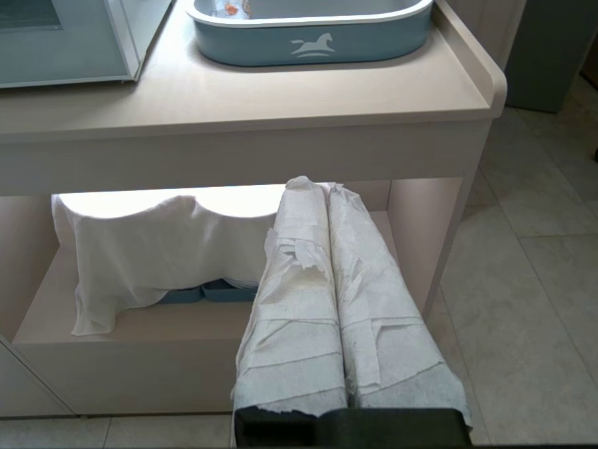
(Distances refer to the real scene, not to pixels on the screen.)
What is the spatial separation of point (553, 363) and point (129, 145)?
4.018ft

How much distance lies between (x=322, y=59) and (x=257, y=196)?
0.868ft

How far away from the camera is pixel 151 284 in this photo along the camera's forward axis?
0.82m

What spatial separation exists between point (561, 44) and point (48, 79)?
1984 millimetres

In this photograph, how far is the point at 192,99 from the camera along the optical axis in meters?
0.51

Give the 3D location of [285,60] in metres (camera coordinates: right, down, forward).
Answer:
(-0.018, -0.215, 0.561)

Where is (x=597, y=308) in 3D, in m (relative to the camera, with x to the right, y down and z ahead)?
(0.901, 0.254, 1.296)

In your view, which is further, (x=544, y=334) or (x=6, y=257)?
(x=544, y=334)

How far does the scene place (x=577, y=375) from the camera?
3.798ft

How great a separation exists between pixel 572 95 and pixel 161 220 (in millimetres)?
2166

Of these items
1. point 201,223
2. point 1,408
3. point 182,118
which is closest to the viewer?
point 182,118

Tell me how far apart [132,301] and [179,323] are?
10.9cm

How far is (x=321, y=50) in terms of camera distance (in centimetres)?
55.2

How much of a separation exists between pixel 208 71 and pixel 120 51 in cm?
11.1

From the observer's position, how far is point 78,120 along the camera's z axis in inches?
19.13

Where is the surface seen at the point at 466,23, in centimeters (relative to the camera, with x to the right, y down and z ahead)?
(41.7, -50.0, 107.3)

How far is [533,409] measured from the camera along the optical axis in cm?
109.5

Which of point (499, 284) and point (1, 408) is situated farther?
point (499, 284)

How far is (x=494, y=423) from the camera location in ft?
3.51

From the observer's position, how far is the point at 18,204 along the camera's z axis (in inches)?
33.74

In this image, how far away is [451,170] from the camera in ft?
1.78

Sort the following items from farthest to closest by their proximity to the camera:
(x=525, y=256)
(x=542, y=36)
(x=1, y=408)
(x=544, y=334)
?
(x=542, y=36) → (x=525, y=256) → (x=544, y=334) → (x=1, y=408)

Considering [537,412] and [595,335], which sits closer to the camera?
[537,412]
